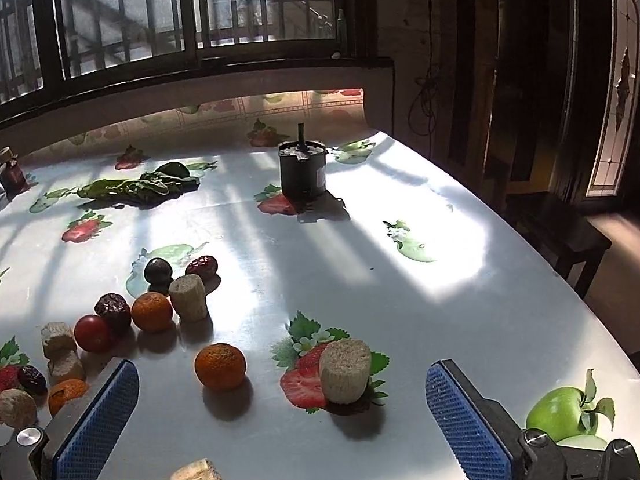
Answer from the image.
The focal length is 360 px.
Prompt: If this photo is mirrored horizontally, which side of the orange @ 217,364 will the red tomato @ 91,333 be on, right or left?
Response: right

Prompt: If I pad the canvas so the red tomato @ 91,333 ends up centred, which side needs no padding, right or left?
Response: right

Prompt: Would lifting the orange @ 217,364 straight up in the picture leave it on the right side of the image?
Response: no

